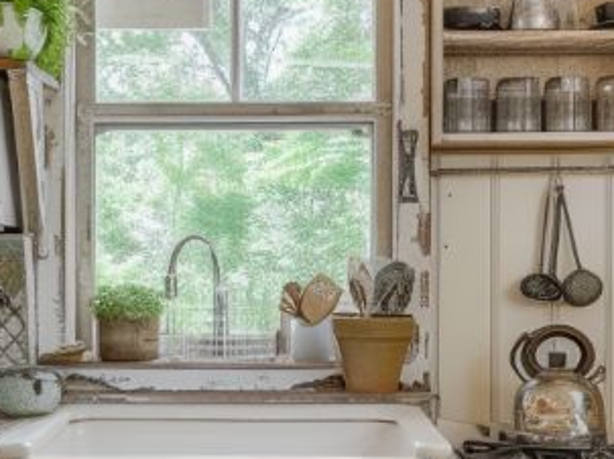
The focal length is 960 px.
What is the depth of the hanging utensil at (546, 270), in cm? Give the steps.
Edge pixels: (553, 181), (551, 304)
Real size ≈ 31.3 cm
Apparent size = sqrt((553 - 551)^2 + (304 - 181)^2) = 123 px
Distance = focal length * real size / apparent size = 960 * 31.3 / 123 = 244.3 cm
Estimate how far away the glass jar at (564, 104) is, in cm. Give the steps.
Edge pixels: (567, 75), (567, 133)
Real size ≈ 14.1 cm
Apparent size = 133 - 75 = 58 px
Distance = focal length * real size / apparent size = 960 * 14.1 / 58 = 233.4 cm
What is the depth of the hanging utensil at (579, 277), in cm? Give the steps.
Edge pixels: (563, 186), (566, 304)
Real size ≈ 30.1 cm
Apparent size = sqrt((566 - 563)^2 + (304 - 186)^2) = 118 px
Distance = focal length * real size / apparent size = 960 * 30.1 / 118 = 244.9 cm
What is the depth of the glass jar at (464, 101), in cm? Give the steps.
Edge pixels: (467, 75), (467, 135)
Real size ≈ 14.5 cm
Apparent size = 135 - 75 = 60 px
Distance = focal length * real size / apparent size = 960 * 14.5 / 60 = 232.0 cm
